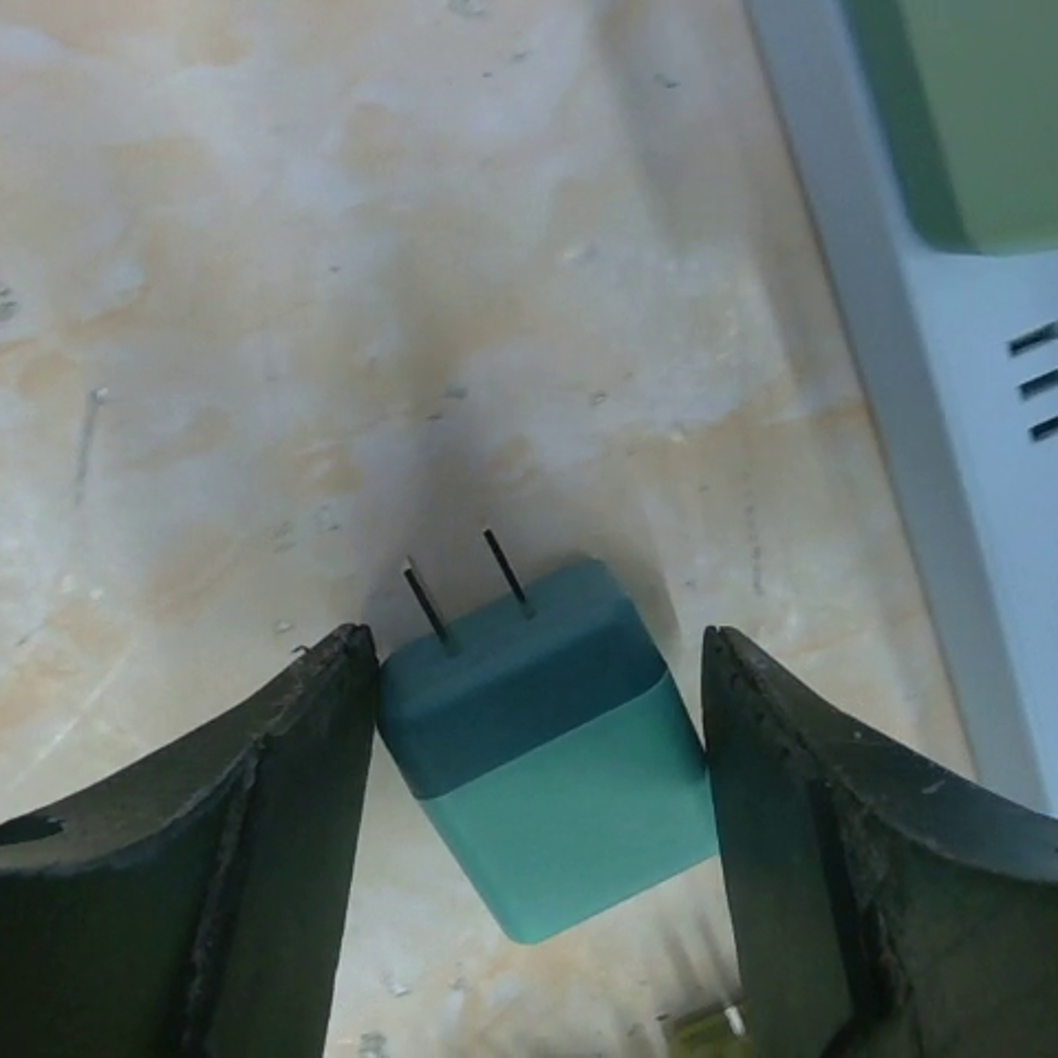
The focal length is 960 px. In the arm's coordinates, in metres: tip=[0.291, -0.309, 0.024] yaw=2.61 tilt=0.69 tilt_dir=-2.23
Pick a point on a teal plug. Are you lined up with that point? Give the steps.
Teal plug: at (538, 737)
Where the gripper would land if lowered straight down: (538, 652)
Offset right in the picture ≈ -0.002 m
Offset up in the picture ≈ -0.009 m
Picture right, in the arm's axes = (cos(yaw), sin(yaw)) = (cos(2.61), sin(2.61)) = (-0.862, 0.507)
Picture up, in the arm's axes = (-sin(yaw), cos(yaw)) = (-0.507, -0.862)
Move = offset right · picture right + offset up · picture up = -0.002 · (-0.862, 0.507) + (-0.009) · (-0.507, -0.862) = (0.006, 0.007) m
Target = tip + move = (0.291, -0.309) + (0.006, 0.007) = (0.297, -0.302) m
Distance to move = √(0.006² + 0.007²) = 0.009 m
Lined up (within 0.02 m)? 0.009 < 0.02, so yes
